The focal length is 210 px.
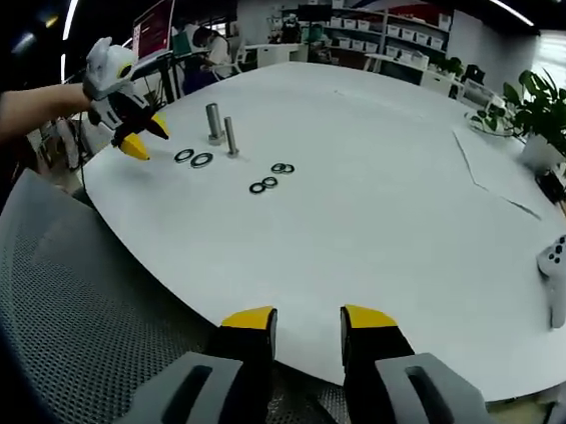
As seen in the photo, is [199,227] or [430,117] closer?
[199,227]

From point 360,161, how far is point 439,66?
3.493 metres

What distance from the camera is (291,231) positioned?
0.197m

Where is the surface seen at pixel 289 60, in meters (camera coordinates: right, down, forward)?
(0.058, -2.764, 3.129)

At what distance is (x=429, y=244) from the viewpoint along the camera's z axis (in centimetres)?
17.4

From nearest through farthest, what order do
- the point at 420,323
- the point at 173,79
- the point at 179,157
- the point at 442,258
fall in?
the point at 420,323 → the point at 442,258 → the point at 179,157 → the point at 173,79

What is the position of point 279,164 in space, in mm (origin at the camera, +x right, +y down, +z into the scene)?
(-4, -62, 271)

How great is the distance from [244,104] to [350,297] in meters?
0.470

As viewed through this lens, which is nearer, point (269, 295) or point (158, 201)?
point (269, 295)

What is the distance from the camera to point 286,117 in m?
0.380

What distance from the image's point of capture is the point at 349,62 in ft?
12.421

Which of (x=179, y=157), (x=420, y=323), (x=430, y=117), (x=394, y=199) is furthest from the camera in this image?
(x=430, y=117)

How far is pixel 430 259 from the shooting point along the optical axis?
16.2 centimetres

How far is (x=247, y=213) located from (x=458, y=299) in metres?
0.225

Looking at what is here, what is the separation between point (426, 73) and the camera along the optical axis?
70.77 inches

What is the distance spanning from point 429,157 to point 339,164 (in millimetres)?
172

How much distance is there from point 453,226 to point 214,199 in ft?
0.914

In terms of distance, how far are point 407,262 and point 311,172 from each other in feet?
0.503

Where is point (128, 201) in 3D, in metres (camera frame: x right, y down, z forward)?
(-0.222, -0.016, 0.244)

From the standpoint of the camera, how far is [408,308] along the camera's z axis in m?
0.135

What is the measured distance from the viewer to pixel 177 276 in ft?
0.549

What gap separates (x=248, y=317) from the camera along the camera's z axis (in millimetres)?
95

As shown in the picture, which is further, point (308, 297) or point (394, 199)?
point (394, 199)
